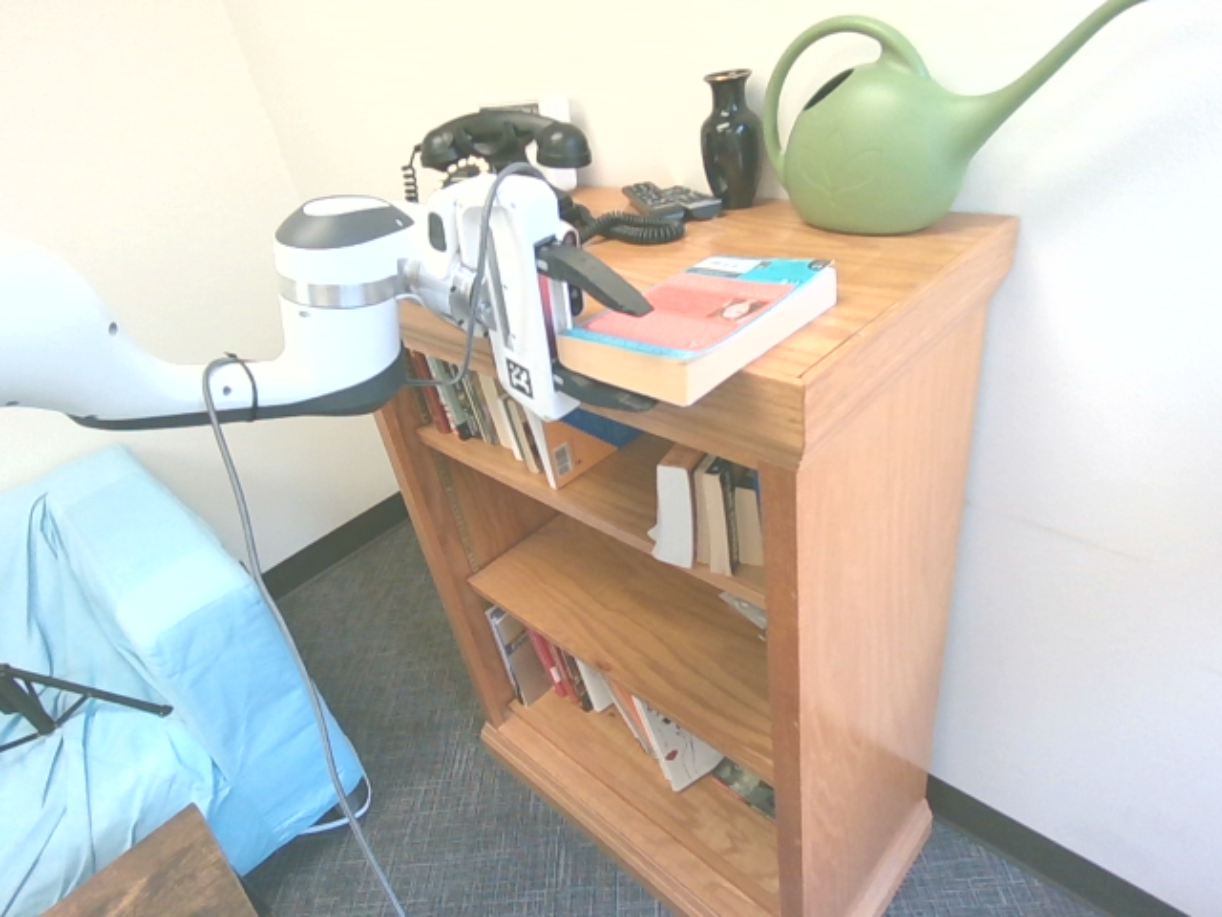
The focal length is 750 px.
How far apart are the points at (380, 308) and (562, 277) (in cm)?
17.8
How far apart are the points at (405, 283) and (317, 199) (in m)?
0.095
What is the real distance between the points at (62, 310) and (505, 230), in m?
0.286
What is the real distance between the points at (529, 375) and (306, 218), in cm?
20.9
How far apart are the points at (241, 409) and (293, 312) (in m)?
0.088
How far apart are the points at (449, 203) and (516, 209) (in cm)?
7.5
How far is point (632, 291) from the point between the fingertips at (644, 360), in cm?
5.0
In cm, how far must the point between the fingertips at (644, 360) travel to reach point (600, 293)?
5.7
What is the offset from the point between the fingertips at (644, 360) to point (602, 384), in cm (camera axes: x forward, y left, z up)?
5.0, 3.0, -1.3
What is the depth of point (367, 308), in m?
0.608
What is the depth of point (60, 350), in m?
0.475
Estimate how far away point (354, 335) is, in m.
0.612
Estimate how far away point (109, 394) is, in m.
0.514
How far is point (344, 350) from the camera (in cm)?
61.6
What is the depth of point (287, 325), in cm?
62.1
